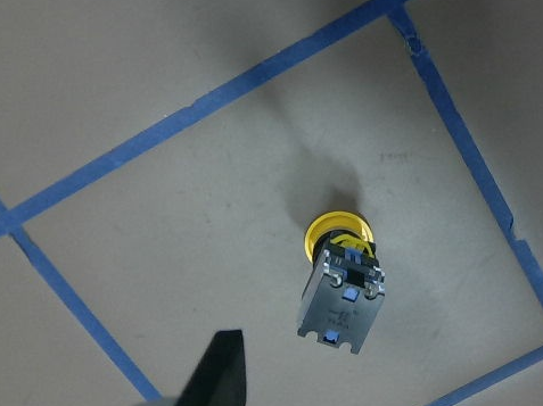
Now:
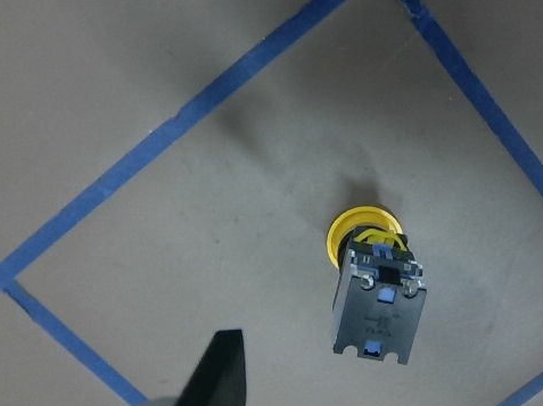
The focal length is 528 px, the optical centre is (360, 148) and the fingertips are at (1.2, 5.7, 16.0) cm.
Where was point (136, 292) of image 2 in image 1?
[128, 254]
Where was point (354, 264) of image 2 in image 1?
[327, 263]
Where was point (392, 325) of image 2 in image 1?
[351, 320]
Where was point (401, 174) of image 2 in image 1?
[380, 188]
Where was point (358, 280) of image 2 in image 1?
[328, 277]
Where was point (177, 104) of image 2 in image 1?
[193, 96]
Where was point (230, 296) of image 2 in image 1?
[212, 270]
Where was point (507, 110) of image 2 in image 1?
[481, 148]
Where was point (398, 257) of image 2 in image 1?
[366, 263]
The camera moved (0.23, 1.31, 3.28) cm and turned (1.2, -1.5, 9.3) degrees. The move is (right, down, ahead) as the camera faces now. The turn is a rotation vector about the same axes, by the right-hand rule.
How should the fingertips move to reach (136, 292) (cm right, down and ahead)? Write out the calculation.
Same point in image 1: (128, 254)
Lens distortion: small
With the camera's turn undone = (128, 254) rotated by (-1.2, 1.5, -9.3) degrees = (164, 299)
Shift in x = 164 - 136 = 28 px
Pixels from centre = 164 - 360 = -196 px
Depth = (focal length × move right - pixels from centre × move ahead) / shift = (528 × 0.23 - (-196) × 3.28) / 28 = (121.44 - (-642.88)) / 28 = 764.32 / 28 = 27.3 cm
Right of the camera = (x - centre x) × depth / focal length = (136 - 360) × 27.3 / 528 = -11.6 cm
Down from the camera = (y - centre y) × depth / focal length = (292 - 148) × 27.3 / 528 = 7.4 cm
Offset = (right, down, depth) - fingertips = (-11.6, 7.4, 27.3) - (1.2, 5.7, 16.0) = (-12.8, 1.7, 11.3) cm
Between the fingers? no
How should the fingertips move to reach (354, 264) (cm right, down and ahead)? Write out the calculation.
Same point in image 1: (327, 263)
Lens distortion: small
With the camera's turn undone = (327, 263) rotated by (-1.2, 1.5, -9.3) degrees = (361, 277)
Shift in y = 277 - 264 = 13 px
Pixels from centre = 277 - 148 = 129 px
Depth = (focal length × move down - pixels from centre × move ahead) / shift = (528 × 1.31 - 129 × 3.28) / 13 = (691.68 - 423.12) / 13 = 268.56 / 13 = 20.7 cm
Right of the camera = (x - centre x) × depth / focal length = (354 - 360) × 20.7 / 528 = -0.2 cm
Down from the camera = (y - centre y) × depth / focal length = (264 - 148) × 20.7 / 528 = 4.5 cm
Offset = (right, down, depth) - fingertips = (-0.2, 4.5, 20.7) - (1.2, 5.7, 16.0) = (-1.4, -1.2, 4.7) cm
Between the fingers? no
